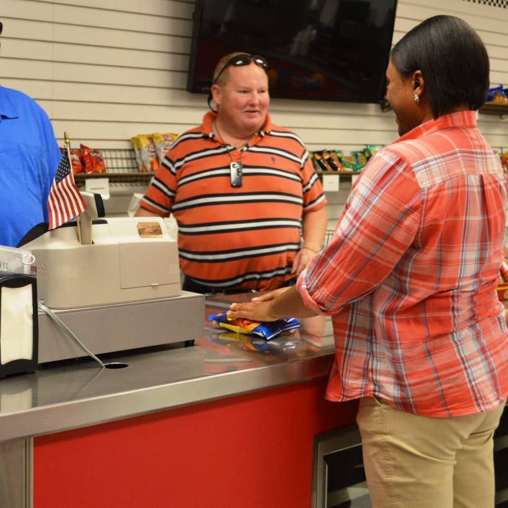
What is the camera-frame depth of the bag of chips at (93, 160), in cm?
455.5
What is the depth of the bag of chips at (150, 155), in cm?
482.0
